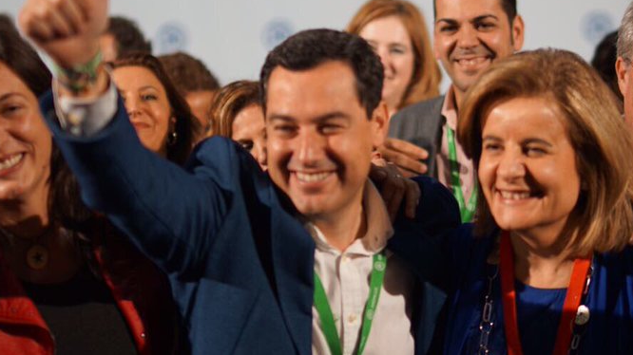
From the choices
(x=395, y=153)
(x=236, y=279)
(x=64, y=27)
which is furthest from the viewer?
(x=395, y=153)

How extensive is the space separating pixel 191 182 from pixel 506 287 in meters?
0.77

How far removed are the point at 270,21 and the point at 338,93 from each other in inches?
157

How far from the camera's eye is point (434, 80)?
5497 mm

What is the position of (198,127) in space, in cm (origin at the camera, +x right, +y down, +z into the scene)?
(-41, -17, 388)

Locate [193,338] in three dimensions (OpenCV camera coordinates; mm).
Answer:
(-272, 356, 2490)

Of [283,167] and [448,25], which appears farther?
[448,25]

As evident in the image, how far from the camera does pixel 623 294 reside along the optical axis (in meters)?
2.49

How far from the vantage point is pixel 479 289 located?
8.56 feet

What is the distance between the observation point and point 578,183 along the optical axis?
250 cm

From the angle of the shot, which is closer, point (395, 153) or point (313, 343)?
point (313, 343)

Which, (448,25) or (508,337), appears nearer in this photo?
(508,337)

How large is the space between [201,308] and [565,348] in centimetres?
81

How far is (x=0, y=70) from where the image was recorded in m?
2.42

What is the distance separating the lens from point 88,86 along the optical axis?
209 centimetres

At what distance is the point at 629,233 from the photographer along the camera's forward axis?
254 centimetres

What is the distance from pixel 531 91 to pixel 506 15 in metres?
2.06

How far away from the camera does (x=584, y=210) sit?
8.33ft

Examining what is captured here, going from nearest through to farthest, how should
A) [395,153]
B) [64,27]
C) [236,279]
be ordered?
[64,27] < [236,279] < [395,153]

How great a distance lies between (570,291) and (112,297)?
103 cm

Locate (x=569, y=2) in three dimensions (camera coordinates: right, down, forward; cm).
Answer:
(140, -97, 604)

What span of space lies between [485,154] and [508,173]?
0.10 m

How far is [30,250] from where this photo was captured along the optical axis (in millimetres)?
2516
